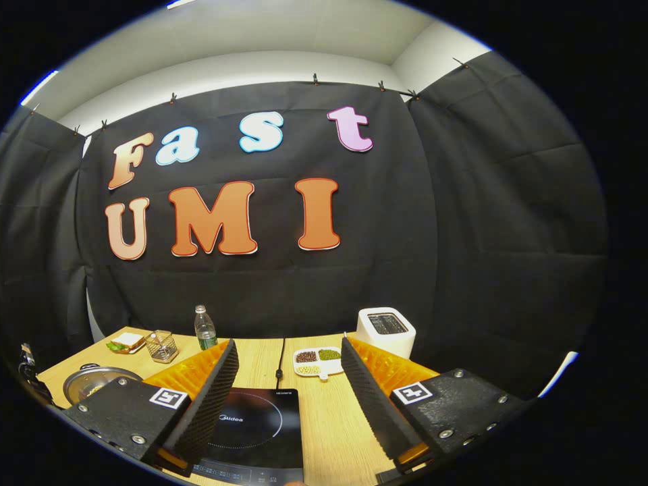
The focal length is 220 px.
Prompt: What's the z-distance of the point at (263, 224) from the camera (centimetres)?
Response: 77.4 cm

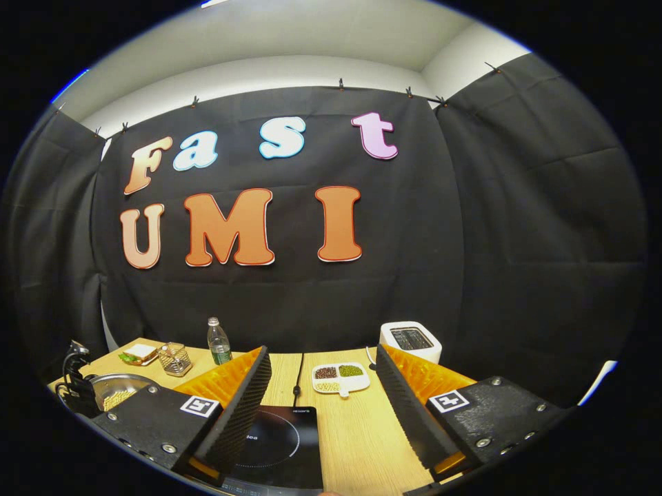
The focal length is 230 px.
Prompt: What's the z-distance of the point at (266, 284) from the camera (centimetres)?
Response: 75.9 cm

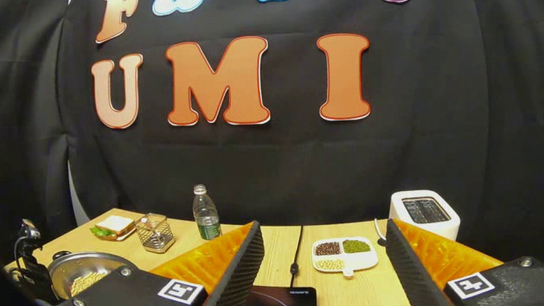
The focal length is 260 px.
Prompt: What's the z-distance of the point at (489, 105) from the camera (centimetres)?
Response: 66.6 cm

